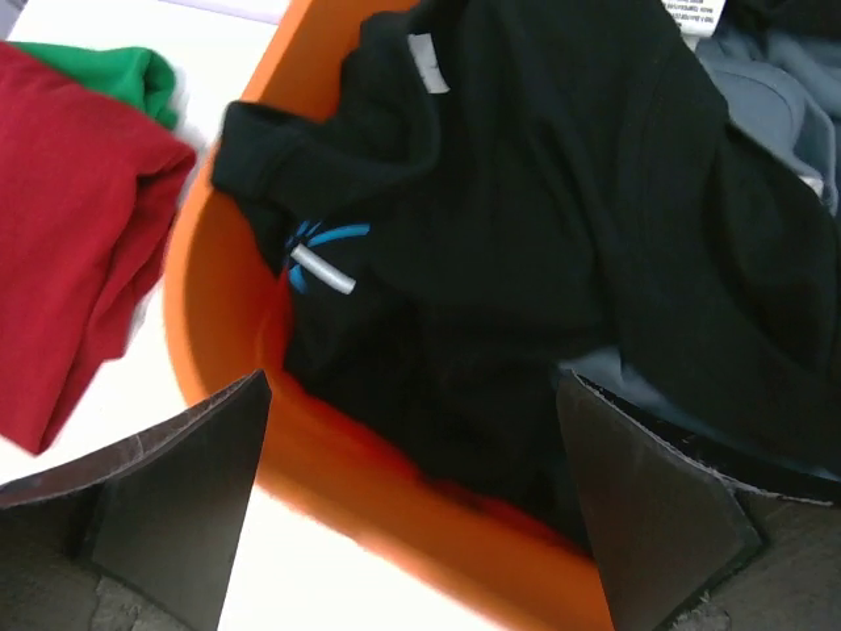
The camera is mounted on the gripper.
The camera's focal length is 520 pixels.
Prompt: Is a small rightward camera yaw a good way to centre the green t-shirt near (111,67)?
Response: no

Prompt: If every pixel's y were replaced by height minus y, which side would the orange basket near (217,310) land on, right or left?
Response: left

